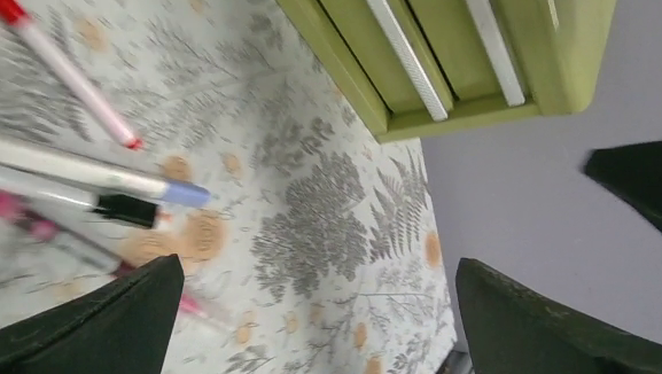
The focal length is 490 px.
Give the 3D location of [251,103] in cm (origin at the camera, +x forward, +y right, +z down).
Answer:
(33.2, -5.3, -5.5)

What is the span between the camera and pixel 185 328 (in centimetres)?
26.7

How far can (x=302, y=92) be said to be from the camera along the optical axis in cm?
38.0

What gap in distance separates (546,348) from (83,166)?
0.202m

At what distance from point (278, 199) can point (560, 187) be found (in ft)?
1.068

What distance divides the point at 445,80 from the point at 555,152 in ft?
0.570

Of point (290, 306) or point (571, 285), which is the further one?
point (571, 285)

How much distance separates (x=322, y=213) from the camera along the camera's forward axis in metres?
0.386

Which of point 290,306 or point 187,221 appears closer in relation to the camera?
point 187,221

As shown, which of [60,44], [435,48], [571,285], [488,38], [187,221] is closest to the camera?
[60,44]

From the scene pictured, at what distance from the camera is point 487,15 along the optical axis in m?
0.330

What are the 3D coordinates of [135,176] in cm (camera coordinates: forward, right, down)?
(24.0, -9.6, -0.5)

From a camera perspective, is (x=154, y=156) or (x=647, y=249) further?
(x=647, y=249)

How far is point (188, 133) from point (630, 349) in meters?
0.250

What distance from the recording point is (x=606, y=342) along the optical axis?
83 millimetres

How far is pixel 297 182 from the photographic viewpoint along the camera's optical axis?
36.4cm

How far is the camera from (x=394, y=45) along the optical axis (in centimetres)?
37.3

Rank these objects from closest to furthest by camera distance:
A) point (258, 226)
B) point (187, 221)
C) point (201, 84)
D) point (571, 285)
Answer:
point (187, 221) → point (201, 84) → point (258, 226) → point (571, 285)

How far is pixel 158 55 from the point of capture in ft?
0.898

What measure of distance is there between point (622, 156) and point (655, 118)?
0.901ft

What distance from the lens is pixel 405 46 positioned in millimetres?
371

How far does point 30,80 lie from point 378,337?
33.4 centimetres

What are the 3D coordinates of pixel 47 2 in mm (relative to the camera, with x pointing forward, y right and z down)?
(225, -130, -84)
